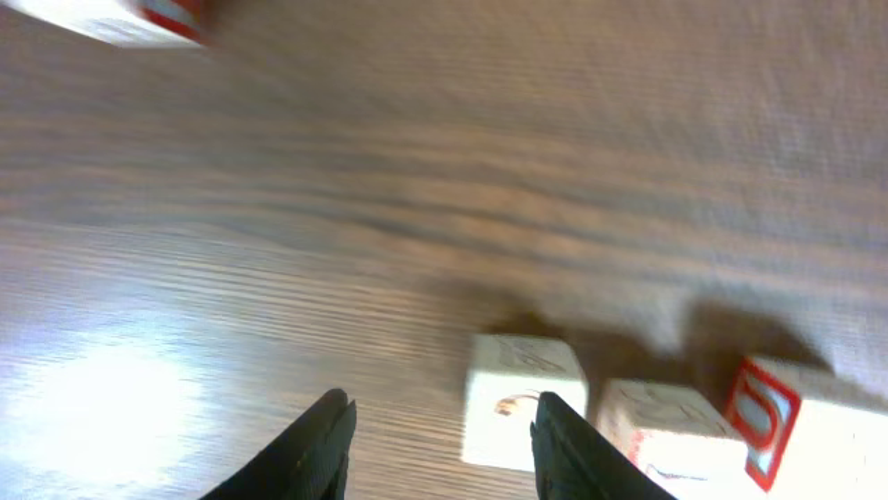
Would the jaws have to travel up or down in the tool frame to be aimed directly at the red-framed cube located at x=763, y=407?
down
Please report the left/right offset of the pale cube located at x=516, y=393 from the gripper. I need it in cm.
right 2.1
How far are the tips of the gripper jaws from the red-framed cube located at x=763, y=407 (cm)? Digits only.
10.2
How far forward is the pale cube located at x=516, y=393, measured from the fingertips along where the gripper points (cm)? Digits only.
2.5
